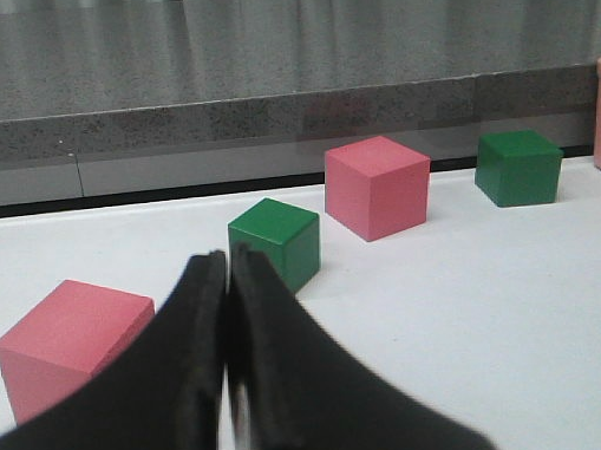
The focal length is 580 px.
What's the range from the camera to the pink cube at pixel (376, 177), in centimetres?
44.8 cm
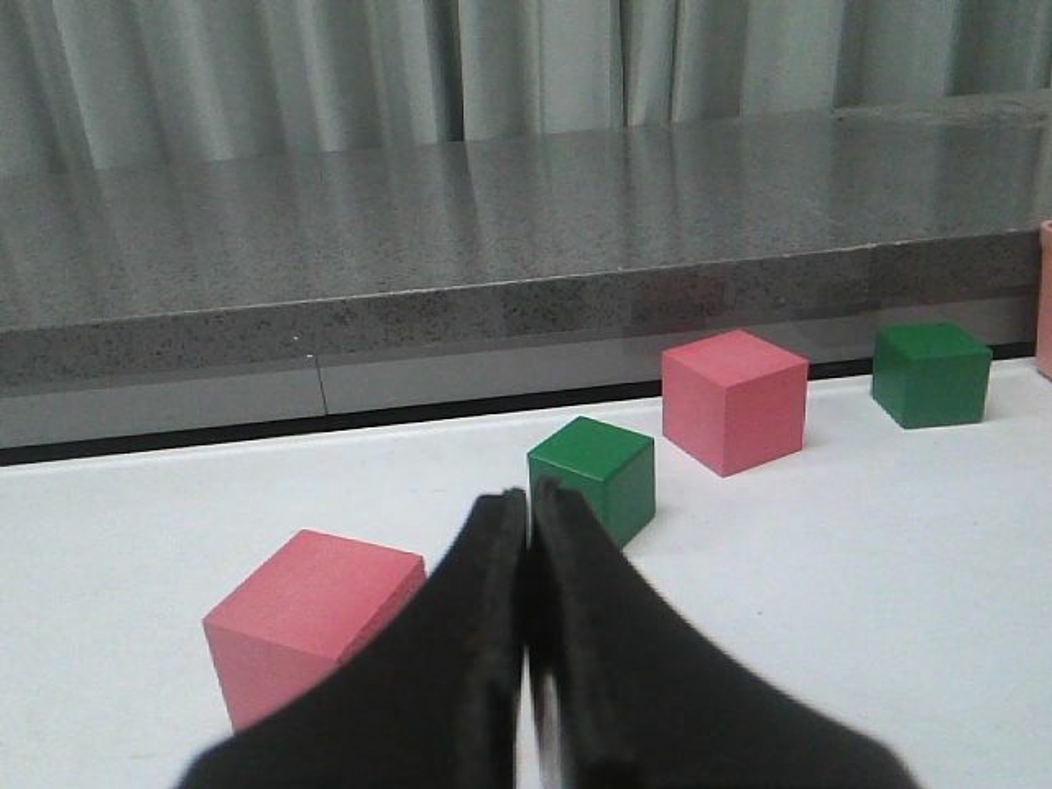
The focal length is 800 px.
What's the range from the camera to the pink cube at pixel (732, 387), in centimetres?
44.9 cm
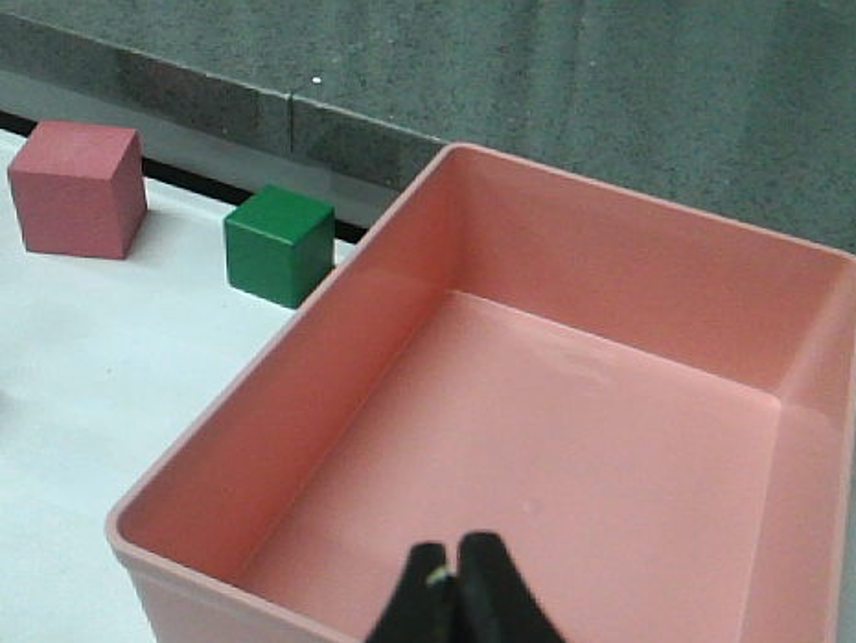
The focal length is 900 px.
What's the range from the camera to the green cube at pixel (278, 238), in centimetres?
52.6 cm
